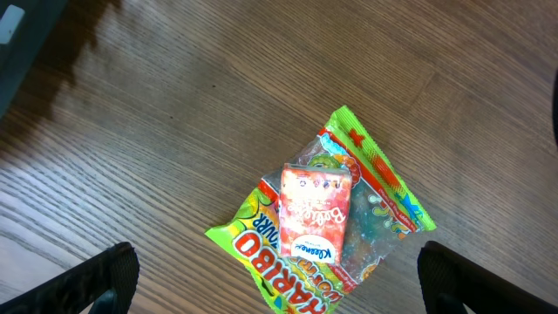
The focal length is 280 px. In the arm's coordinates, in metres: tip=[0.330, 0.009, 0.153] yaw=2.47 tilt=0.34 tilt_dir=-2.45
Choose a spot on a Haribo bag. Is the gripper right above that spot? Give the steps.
Haribo bag: pixel (302, 286)
Spot straight below the gripper: (266, 171)
Offset right in the picture ~ 0.031 m
Offset up in the picture ~ -0.098 m
Picture right, in the arm's axes = (cos(yaw), sin(yaw)) = (cos(2.47), sin(2.47)) = (-0.783, 0.622)
Picture up, in the arm's axes = (-sin(yaw), cos(yaw)) = (-0.622, -0.783)
Move = offset right * picture right + offset up * picture up = 0.031 * (-0.783, 0.622) + (-0.098) * (-0.622, -0.783) = (0.037, 0.096) m
New position = tip + move = (0.330, 0.009) + (0.037, 0.096) = (0.367, 0.105) m
Length of the move = sqrt(0.037**2 + 0.096**2) = 0.103 m
Lined up (within 0.02 m)? 0.103 >= 0.02, so no
